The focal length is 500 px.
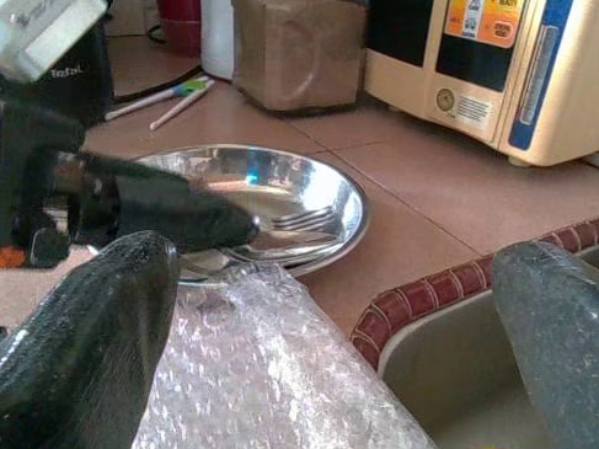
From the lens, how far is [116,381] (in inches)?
2.66

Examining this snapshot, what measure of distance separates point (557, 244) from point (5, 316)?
0.328 meters

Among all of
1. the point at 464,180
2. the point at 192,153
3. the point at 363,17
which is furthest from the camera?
the point at 363,17

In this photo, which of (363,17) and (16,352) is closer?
(16,352)

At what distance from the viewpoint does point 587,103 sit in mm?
358

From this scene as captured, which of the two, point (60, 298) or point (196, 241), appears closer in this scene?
point (60, 298)

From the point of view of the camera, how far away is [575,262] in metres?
0.081

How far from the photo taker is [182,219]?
22.2 cm

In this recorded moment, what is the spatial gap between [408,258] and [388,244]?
18 millimetres

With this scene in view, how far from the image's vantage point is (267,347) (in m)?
0.190

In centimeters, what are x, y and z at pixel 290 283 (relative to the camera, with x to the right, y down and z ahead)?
(-0.4, 2.5, 21.1)

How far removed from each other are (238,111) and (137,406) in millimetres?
454

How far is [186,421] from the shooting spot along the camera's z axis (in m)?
0.164

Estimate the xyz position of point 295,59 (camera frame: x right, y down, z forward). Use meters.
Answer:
(-0.004, -0.155, 0.459)

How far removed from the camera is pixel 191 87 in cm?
53.7

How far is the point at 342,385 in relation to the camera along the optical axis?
0.167 metres

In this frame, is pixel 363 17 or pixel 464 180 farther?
pixel 363 17

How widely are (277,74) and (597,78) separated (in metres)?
0.267

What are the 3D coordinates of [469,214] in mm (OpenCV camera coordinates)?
(121, -7, 347)

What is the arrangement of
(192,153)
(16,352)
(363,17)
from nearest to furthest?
(16,352) → (192,153) → (363,17)

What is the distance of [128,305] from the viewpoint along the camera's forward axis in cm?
7.3

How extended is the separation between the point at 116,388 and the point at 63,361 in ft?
0.036

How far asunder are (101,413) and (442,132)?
1.509ft
